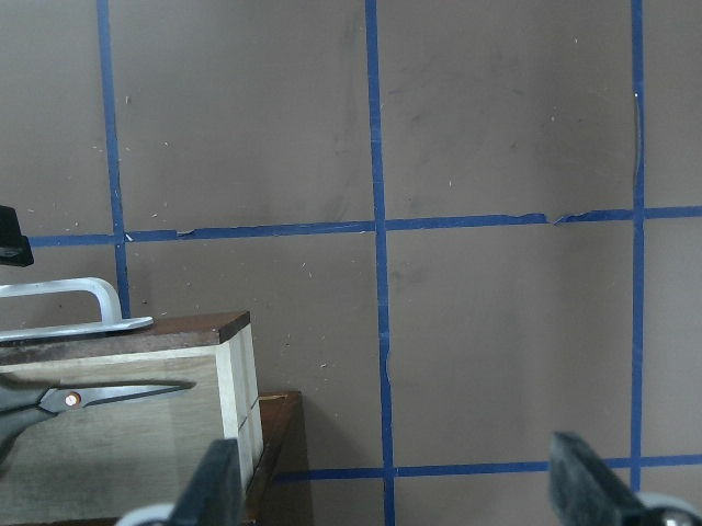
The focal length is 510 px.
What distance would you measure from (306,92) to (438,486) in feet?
1.279

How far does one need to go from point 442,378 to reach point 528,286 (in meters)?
0.117

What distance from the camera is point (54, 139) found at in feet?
1.524

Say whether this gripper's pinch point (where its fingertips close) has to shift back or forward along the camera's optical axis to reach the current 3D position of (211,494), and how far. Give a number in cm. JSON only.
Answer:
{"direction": "back", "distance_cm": 4.3}

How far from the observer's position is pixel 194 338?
12.22 inches

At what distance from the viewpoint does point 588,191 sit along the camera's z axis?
0.462 meters

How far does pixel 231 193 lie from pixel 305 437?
24.1 cm

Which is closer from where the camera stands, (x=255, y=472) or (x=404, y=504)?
(x=255, y=472)

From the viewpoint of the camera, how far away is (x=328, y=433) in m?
0.487

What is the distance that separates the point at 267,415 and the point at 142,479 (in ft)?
0.353

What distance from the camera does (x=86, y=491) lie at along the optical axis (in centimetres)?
35.7

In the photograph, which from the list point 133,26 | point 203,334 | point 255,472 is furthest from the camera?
point 133,26

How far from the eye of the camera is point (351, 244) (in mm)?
470

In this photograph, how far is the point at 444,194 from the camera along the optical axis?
0.464m

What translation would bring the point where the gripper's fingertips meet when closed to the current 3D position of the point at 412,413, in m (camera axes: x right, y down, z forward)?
(0.045, 0.084, 0.324)

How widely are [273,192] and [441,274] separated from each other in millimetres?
172

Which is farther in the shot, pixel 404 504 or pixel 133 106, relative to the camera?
pixel 404 504

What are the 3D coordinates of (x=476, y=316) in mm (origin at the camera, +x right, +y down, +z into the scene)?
(115, 48, 474)

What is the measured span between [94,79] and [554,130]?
1.368 ft

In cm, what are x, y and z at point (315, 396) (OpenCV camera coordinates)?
(-3.5, 12.5, 48.4)

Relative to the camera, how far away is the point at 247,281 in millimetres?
474

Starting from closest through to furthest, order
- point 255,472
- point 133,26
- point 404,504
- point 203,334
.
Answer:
point 203,334 → point 255,472 → point 133,26 → point 404,504

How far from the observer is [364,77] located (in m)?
0.455

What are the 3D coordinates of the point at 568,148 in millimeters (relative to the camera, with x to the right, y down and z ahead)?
(195, -105, 458)

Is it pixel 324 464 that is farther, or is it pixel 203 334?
pixel 324 464

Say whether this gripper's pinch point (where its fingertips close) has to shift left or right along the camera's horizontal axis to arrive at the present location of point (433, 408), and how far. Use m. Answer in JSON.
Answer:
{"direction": "right", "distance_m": 0.065}

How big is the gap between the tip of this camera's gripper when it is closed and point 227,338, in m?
0.176
